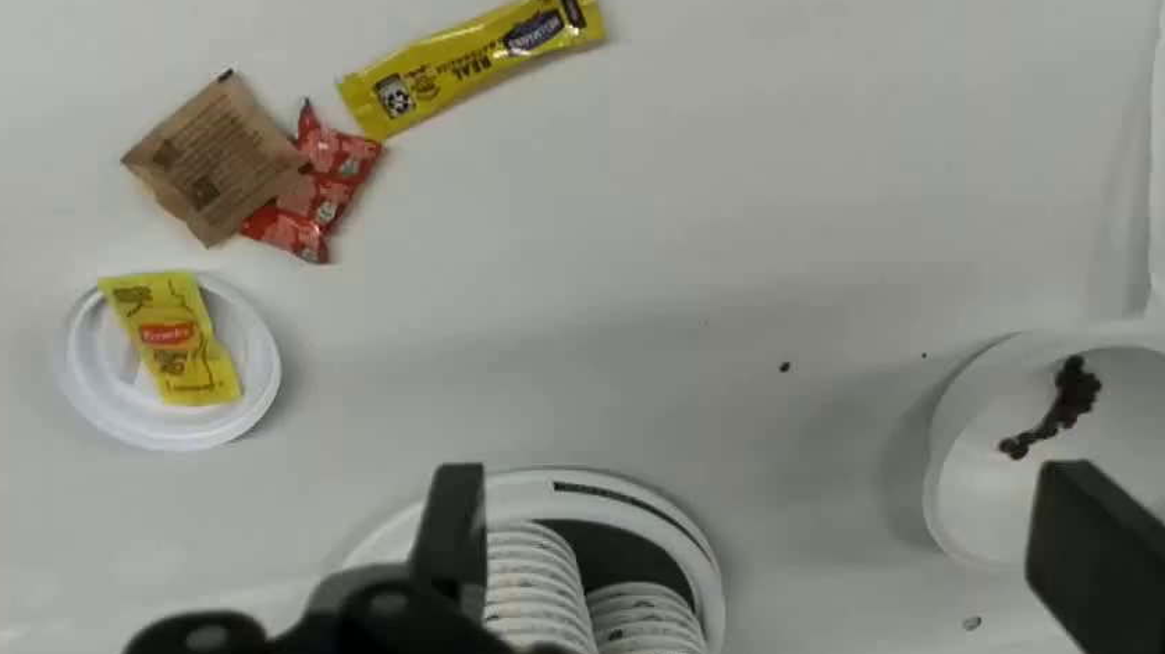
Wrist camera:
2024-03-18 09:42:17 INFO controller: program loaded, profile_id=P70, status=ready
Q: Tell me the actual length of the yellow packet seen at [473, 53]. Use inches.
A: About 4.3 in.
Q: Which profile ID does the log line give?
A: P70
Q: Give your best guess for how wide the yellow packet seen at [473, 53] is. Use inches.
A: 1.0 in or so.
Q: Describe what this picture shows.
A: Several condiment-style packets, a small white lid or dish, a round white container of stacked white items and a white bowl with dark bits in it sit on a pale surface, with dark gripper parts at the bottom and right.
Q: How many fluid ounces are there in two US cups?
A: Two US cups equal 16 US fluid ounces.
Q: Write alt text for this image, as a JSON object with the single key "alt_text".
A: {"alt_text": "Overhead view of yellow, red and brown packets and round white containers on a white surface"}
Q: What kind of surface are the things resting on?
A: A plain white surface
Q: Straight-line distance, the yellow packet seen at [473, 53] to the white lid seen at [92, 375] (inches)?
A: Somewhere around 8.9 in.
